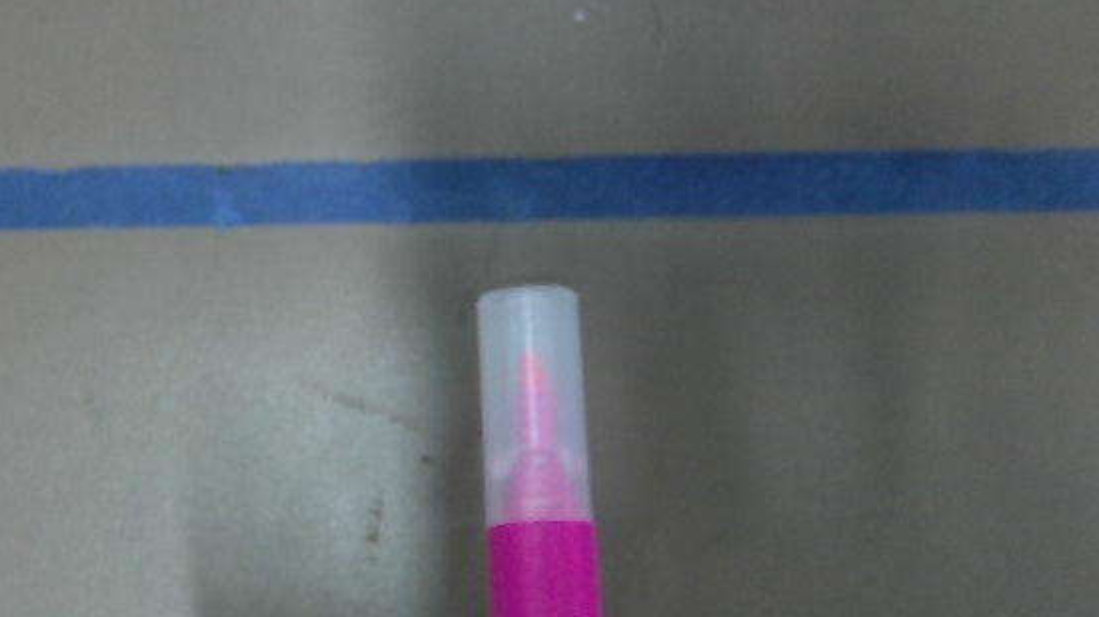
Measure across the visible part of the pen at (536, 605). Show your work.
True size: about 1.4 cm
Edge pixels: (493, 608), (599, 602)
Apparent size = sqrt((599 - 493)^2 + (608 - 602)^2) = 106 px
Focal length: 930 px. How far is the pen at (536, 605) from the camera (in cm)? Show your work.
Depth = focal length * true size / apparent size = 930 * 1.4 / 106 = 12.3 cm
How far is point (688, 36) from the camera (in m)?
0.149
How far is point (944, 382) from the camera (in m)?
0.152
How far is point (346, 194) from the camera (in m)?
0.151
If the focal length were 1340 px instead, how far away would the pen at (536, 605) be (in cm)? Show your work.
Depth = focal length * true size / apparent size = 1340 * 1.4 / 106 = 17.7 cm
